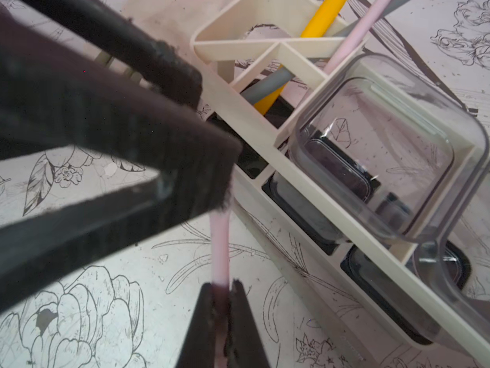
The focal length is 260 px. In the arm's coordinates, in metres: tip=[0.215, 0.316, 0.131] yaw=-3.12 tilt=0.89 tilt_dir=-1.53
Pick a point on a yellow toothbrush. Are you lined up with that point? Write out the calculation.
Yellow toothbrush: at (332, 4)
Where the gripper would land if lowered straight down: (225, 287)
Error right in the image ≈ 0.061 m
Error up in the image ≈ 0.136 m
Image right, in the arm's axes = (cos(yaw), sin(yaw)) = (cos(-3.12), sin(-3.12)) = (-1.000, -0.022)
Image up, in the arm's axes = (-sin(yaw), cos(yaw)) = (0.022, -1.000)
Move = error right × image right + error up × image up = 0.061 × (-1.000, -0.022) + 0.136 × (0.022, -1.000) = (-0.058, -0.137) m
Target = tip + move = (0.215, 0.316) + (-0.058, -0.137) = (0.157, 0.179) m
Distance to move = √((-0.058)² + (-0.137)²) = 0.149 m
Lined up (within 0.02 m)? 0.149 ≥ 0.02, so no
